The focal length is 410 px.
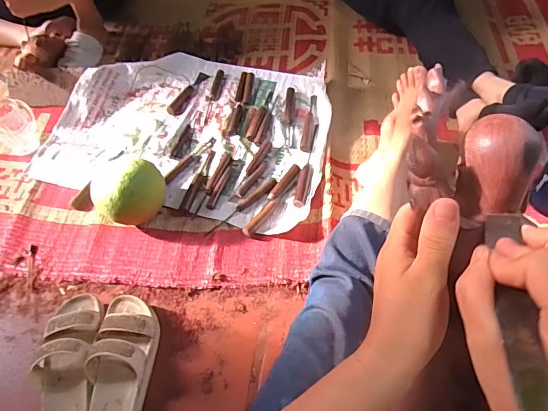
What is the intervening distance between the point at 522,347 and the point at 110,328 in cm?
65.6

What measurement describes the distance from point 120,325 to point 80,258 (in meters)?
0.198

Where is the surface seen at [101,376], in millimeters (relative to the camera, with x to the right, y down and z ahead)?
(-276, 273, 669)

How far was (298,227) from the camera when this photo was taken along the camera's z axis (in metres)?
0.822

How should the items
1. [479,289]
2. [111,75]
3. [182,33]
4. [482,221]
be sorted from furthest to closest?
1. [182,33]
2. [111,75]
3. [482,221]
4. [479,289]

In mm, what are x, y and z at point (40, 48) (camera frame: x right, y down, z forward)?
(-594, -400, 1069)

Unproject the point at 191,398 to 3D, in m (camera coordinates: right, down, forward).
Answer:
(-0.131, 0.309, 0.666)

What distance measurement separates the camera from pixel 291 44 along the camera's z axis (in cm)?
118.2

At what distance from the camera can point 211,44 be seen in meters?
1.189

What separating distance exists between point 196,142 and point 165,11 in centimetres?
57.0

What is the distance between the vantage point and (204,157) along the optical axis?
0.947 metres

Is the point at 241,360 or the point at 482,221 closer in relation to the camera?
the point at 482,221

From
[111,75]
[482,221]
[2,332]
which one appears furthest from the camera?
[111,75]

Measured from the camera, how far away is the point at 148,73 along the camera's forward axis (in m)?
1.091

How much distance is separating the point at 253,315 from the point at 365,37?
2.802ft

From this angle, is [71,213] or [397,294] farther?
[71,213]

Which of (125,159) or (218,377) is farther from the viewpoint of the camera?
(125,159)

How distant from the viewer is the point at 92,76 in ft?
3.455

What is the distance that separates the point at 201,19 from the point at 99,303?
92.1cm

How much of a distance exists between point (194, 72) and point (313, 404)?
99.4 cm

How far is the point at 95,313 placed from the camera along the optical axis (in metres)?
0.719

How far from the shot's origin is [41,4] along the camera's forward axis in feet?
3.447

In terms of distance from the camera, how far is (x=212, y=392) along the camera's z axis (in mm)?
672
